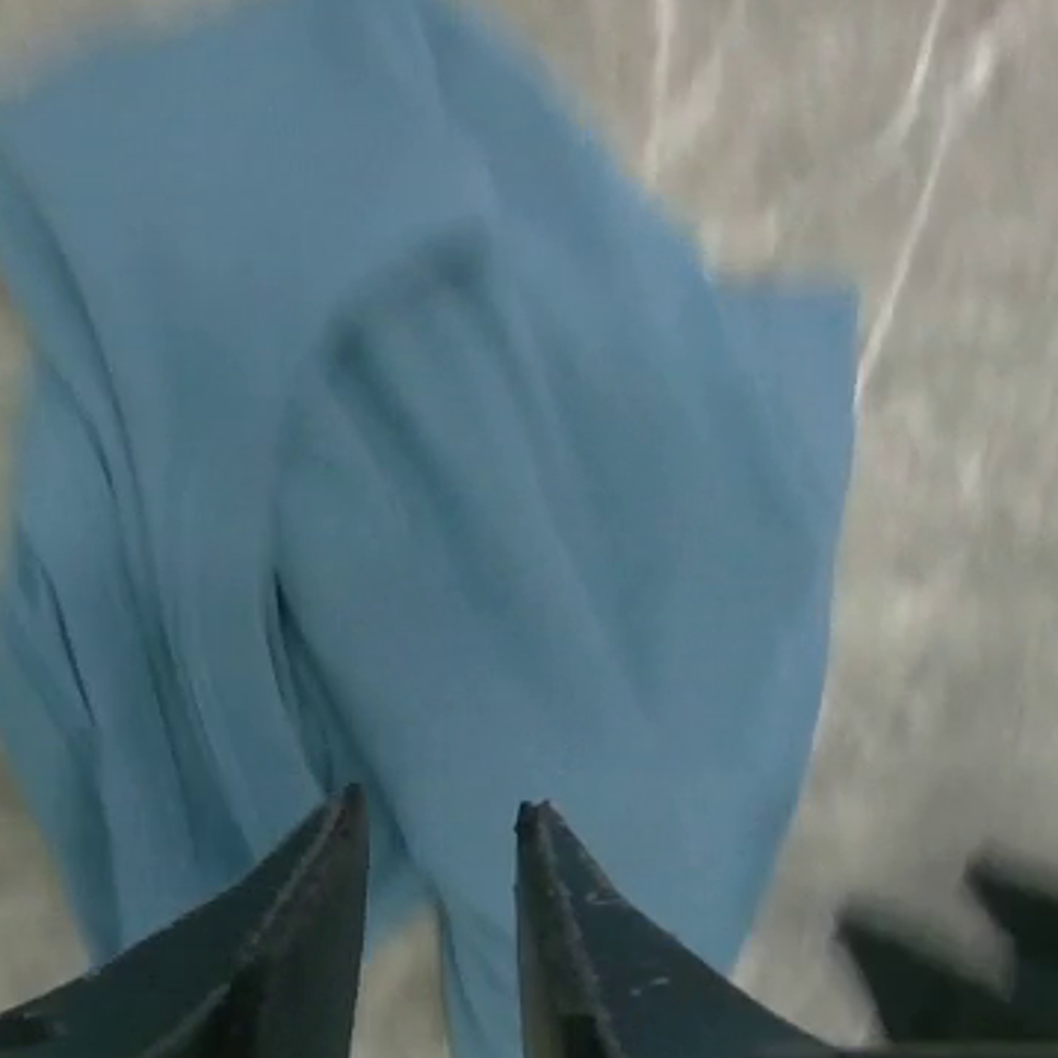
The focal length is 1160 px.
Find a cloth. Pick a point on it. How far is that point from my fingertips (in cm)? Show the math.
Where the fingertips would meet: pixel (440, 825), depth ≈ 14.9 cm
Cloth: pixel (421, 489), depth ≈ 29.3 cm
Ahead = object depth - fingertip depth = 29.3 - 14.9 = 14.4 cm
Right of the fingertips ≈ -1.1 cm
Down from the fingertips ≈ -6.8 cm
Total distance = √(ahead² + right² + down²) = √(14.4² + (-1.1)² + (-6.8)²) = 16.0 cm
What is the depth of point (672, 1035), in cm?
7.7
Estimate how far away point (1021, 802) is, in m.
0.47
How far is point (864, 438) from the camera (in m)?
0.38
